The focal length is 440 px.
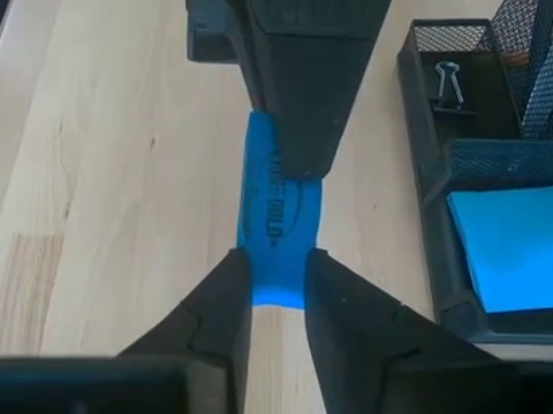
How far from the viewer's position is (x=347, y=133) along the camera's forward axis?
30.6 cm

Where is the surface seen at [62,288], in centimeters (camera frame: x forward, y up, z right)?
(25.4, -5.0, -13.1)

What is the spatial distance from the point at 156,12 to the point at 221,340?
0.345 metres

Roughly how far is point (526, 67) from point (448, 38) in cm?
6.7

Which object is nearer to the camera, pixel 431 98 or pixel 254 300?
pixel 254 300

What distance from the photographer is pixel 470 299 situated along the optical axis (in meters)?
0.223

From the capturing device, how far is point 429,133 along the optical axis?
272mm

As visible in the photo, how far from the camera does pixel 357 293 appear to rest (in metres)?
0.082

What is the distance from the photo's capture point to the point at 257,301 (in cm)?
10.5

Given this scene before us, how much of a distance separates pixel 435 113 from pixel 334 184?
8.9cm

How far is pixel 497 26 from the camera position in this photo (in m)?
0.301

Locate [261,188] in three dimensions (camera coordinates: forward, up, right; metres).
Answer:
(0.109, 0.005, -0.004)

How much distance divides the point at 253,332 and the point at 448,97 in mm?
209

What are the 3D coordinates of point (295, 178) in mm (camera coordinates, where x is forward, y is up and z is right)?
(109, 7, 4)

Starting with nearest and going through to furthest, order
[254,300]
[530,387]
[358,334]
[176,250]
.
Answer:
[530,387], [358,334], [254,300], [176,250]

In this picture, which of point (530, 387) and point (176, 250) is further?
point (176, 250)

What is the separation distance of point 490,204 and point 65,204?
0.270 meters

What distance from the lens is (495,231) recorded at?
0.272m

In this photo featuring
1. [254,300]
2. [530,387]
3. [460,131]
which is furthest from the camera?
[460,131]

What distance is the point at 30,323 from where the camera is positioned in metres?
0.246

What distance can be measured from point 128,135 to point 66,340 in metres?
0.141

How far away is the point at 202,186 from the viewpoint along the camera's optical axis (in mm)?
285
